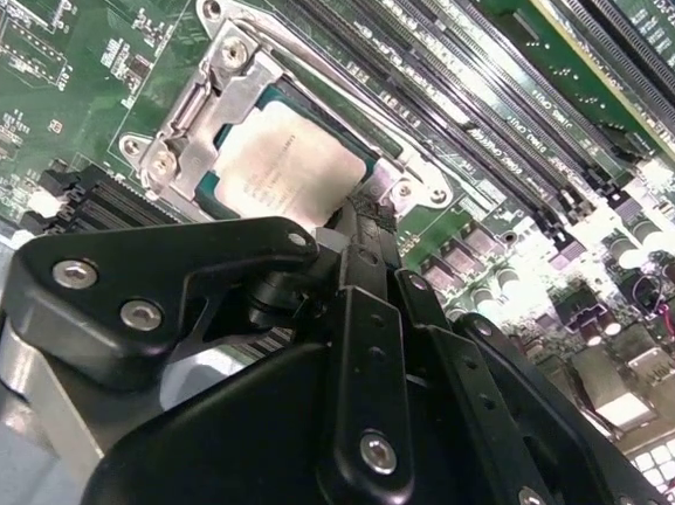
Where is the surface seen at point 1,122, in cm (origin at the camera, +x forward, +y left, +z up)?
(16.1, 11.9, 4.6)

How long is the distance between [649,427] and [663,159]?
0.108m

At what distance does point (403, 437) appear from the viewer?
67 mm

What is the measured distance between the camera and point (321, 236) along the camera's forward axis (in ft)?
0.419

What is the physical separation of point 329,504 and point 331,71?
12.1 cm

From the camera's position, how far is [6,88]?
15.4cm

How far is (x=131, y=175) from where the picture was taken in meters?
0.168

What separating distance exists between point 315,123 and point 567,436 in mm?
108

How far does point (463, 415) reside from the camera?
0.256 feet

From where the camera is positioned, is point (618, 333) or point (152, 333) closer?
point (152, 333)

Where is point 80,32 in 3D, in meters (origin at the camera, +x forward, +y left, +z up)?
(0.143, 0.081, 0.069)

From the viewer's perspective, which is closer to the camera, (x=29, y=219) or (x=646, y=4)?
(x=646, y=4)

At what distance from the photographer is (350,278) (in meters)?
0.112

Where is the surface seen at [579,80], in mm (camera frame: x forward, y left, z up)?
(120, -63, 45)

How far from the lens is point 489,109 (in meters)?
0.145

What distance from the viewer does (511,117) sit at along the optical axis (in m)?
0.147

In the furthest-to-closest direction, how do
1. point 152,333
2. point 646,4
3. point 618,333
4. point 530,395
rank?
point 618,333
point 646,4
point 530,395
point 152,333

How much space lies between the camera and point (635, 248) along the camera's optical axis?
162 millimetres

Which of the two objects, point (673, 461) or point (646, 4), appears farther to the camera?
point (673, 461)

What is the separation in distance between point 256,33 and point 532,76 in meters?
0.083

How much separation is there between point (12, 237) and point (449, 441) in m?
0.184

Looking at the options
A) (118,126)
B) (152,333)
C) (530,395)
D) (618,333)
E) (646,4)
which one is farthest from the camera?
(618,333)

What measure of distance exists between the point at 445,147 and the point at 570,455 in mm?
98
